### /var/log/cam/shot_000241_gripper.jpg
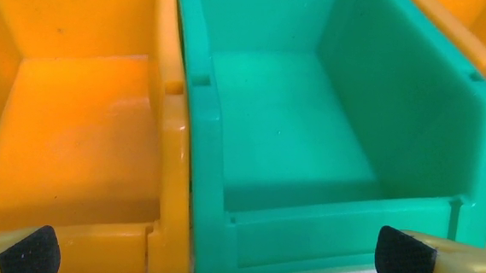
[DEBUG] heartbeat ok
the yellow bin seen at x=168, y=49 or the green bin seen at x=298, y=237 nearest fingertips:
green bin
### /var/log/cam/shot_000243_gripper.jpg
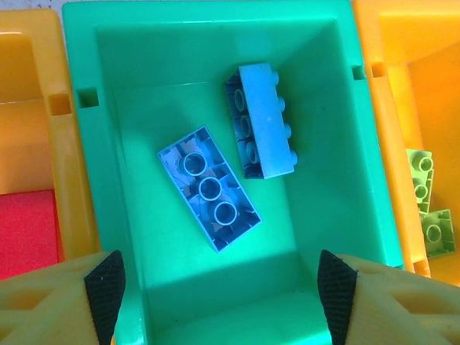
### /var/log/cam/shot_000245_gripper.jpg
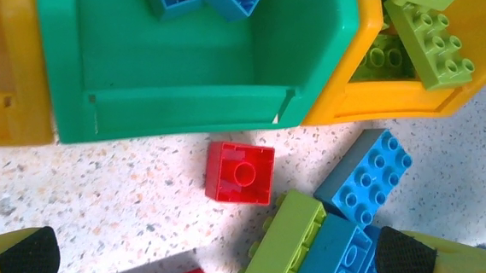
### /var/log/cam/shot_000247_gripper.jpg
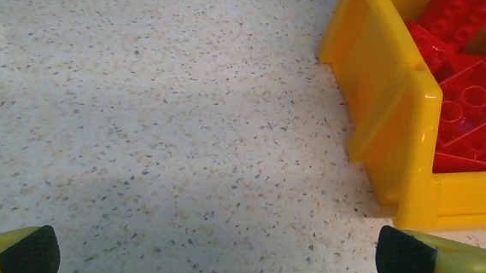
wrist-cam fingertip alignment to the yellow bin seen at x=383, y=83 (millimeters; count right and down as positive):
(91, -11)
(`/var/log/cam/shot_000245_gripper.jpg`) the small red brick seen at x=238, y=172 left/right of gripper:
right
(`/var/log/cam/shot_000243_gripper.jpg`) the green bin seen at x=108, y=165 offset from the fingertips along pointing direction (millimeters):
24
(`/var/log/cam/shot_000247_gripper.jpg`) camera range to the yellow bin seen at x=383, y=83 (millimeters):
181
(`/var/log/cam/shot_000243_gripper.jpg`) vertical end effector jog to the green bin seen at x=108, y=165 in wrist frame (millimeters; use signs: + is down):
-22
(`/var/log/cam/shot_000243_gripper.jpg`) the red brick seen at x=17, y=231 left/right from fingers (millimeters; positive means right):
-93
